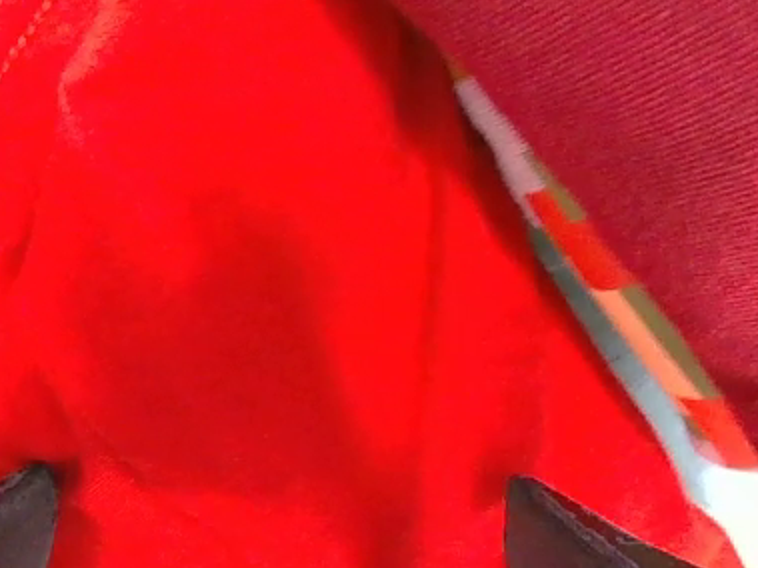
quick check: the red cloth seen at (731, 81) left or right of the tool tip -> right
